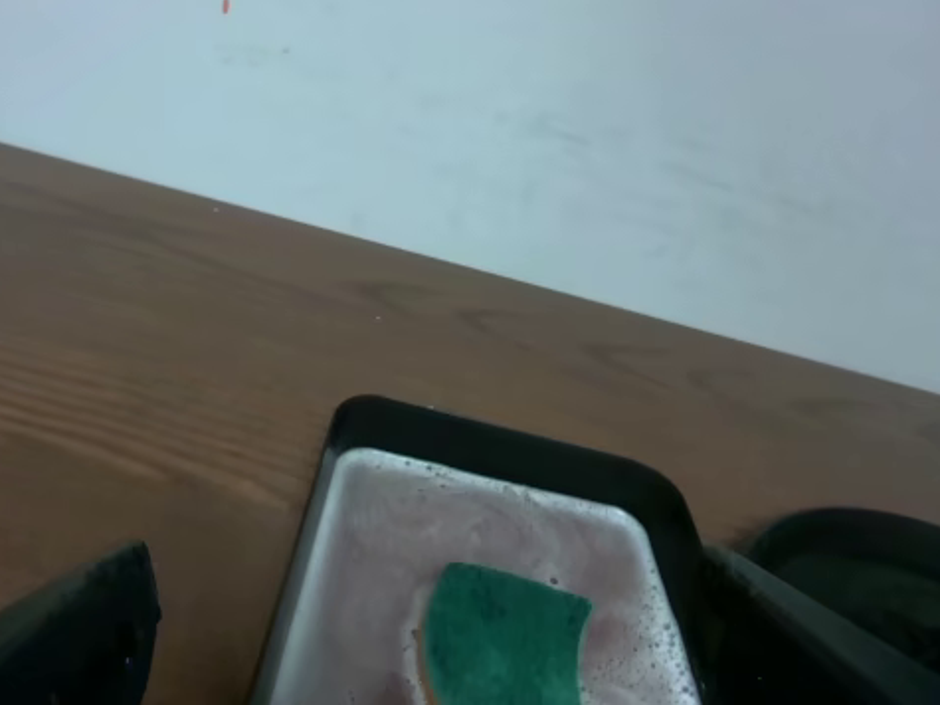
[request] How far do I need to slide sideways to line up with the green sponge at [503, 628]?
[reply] Right by 0.031 m.
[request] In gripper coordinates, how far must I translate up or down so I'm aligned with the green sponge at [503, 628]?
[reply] Down by 0.131 m.
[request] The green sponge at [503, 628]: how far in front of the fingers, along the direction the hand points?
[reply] 0.102 m.
